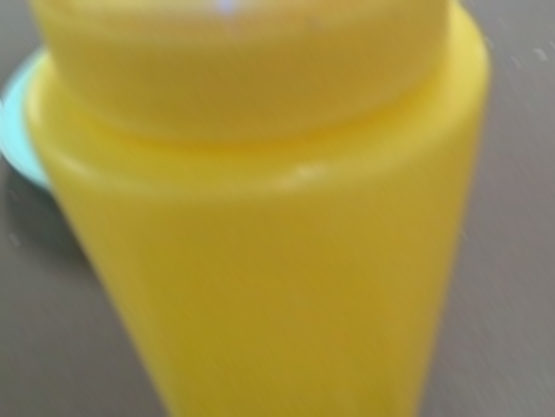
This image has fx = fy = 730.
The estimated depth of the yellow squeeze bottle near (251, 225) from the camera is 62 mm.
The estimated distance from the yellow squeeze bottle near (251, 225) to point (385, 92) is 16 mm.
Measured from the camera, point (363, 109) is 62 mm away.
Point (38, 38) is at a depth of 460 mm.
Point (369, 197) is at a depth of 64 mm.
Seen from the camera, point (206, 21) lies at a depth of 56 mm.
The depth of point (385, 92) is 62 mm.
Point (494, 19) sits 362 mm from the camera.
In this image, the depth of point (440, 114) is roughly 65 mm.
